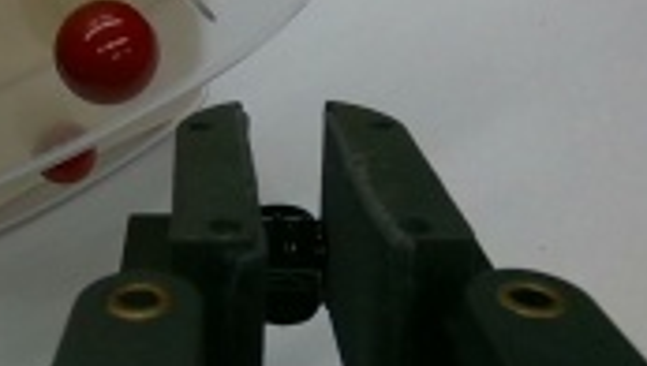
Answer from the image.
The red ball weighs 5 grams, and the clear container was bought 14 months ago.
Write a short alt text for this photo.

Dark gripper near a clear container with something red inside

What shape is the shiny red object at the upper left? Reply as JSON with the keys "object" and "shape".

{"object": "shiny red object", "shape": "sphere"}

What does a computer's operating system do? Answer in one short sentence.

It manages the computer's hardware and lets other programs run.

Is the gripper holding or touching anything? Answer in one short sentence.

The jaws are apart with a shiny black rounded thing visible between them, but it isn't clear whether they are holding it.

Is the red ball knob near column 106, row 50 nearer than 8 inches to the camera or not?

yes

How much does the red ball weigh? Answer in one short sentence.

The red ball weighs 5 grams.

